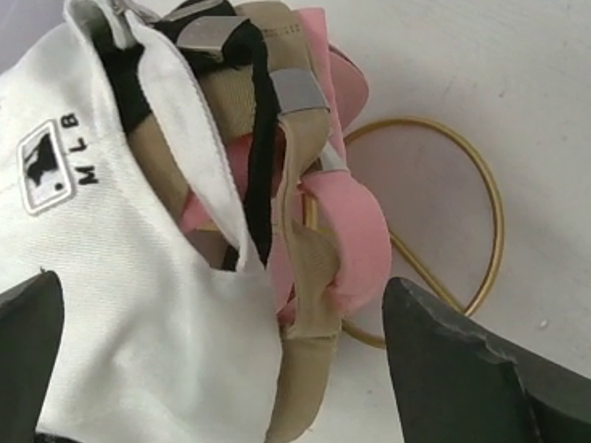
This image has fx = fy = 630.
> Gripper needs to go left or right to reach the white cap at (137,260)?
Left.
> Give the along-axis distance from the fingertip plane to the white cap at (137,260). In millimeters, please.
28 millimetres.
